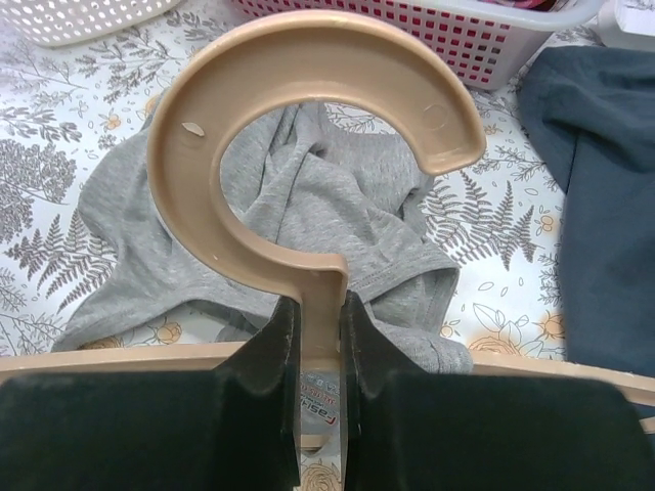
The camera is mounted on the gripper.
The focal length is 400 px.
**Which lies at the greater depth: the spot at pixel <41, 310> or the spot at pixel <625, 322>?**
spot at pixel <41, 310>

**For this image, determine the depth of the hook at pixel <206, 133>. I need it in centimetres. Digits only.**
8.7

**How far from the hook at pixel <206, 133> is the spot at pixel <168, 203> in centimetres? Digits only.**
2.0

